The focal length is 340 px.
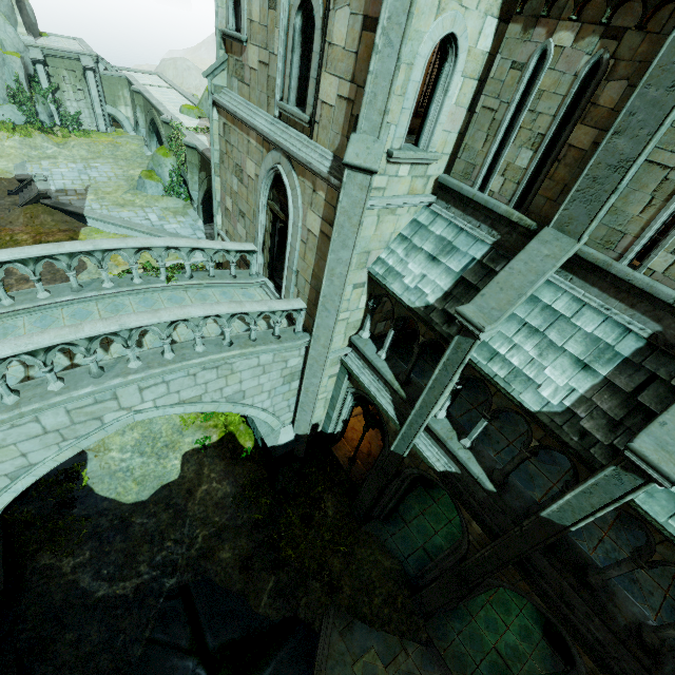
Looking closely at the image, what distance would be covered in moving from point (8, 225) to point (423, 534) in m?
28.4

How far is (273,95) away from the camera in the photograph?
8.50 meters

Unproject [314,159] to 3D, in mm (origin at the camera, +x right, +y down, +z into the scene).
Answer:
(-499, -3910, 7426)

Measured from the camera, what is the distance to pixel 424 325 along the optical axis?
802cm

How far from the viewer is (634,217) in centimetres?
545

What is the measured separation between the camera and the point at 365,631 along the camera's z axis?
33.3ft

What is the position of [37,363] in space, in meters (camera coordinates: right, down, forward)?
(-5.37, 0.46, 6.04)

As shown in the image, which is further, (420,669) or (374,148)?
(420,669)

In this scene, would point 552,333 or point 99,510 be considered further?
point 99,510

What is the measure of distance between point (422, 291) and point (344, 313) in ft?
8.12

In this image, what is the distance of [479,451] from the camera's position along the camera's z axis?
26.3 feet

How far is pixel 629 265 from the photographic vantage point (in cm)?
573

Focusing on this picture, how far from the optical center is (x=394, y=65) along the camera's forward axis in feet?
18.2

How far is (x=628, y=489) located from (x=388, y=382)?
5277 millimetres

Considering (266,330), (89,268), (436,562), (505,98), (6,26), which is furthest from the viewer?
(6,26)

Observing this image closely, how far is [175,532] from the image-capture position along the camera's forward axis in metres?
11.2

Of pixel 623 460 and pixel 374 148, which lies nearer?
pixel 623 460

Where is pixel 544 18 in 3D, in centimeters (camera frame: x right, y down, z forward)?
(351, -541, 572)

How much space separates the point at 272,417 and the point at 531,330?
819cm

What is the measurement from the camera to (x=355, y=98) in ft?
20.7

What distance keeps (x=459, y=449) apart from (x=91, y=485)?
12074 mm

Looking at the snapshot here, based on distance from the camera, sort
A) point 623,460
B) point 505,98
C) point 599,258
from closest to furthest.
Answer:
point 623,460 < point 599,258 < point 505,98

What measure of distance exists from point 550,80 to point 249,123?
7029mm
